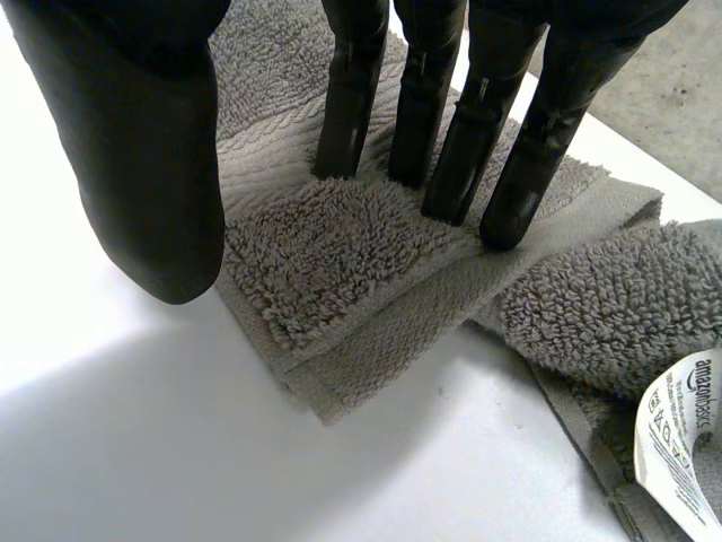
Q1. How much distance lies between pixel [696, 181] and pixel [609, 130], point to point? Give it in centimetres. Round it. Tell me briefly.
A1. Pixel [696, 181] and pixel [609, 130] are 12 cm apart.

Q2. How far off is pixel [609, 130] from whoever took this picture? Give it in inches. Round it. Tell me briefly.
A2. The range from the camera to pixel [609, 130] is 23 in.

